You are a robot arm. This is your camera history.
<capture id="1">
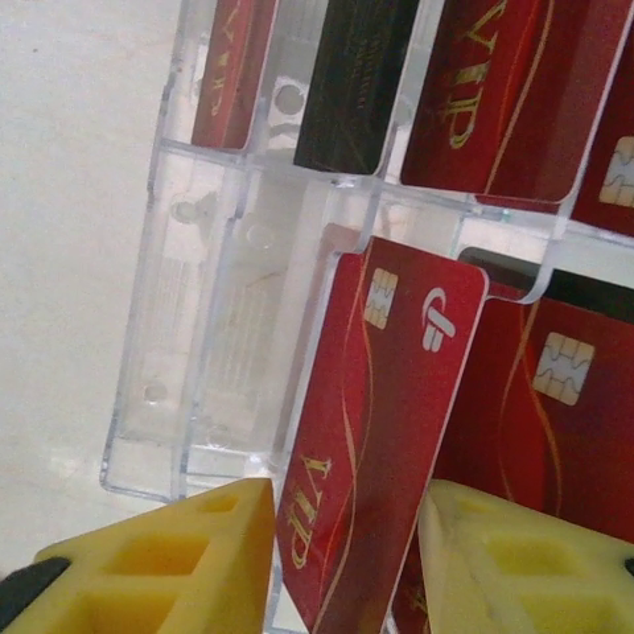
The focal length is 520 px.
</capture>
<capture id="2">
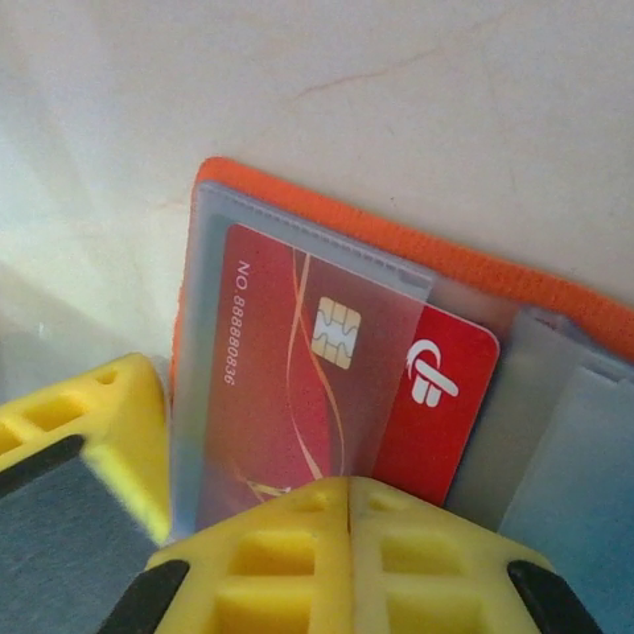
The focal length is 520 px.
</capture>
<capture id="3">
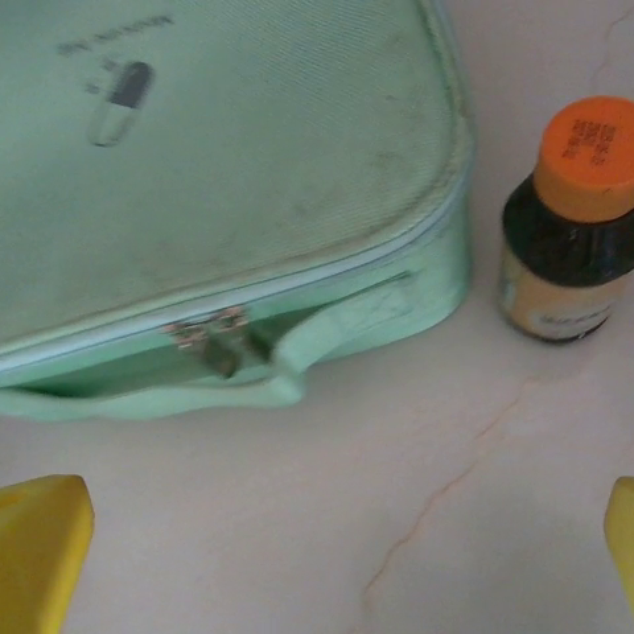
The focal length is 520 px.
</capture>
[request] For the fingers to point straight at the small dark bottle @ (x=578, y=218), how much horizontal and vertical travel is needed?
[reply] 6.3cm to the right and 3.3cm up
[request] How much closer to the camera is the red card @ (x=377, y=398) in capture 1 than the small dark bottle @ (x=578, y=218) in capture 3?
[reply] 4.5cm
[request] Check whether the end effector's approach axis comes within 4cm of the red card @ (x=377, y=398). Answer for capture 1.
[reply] Yes
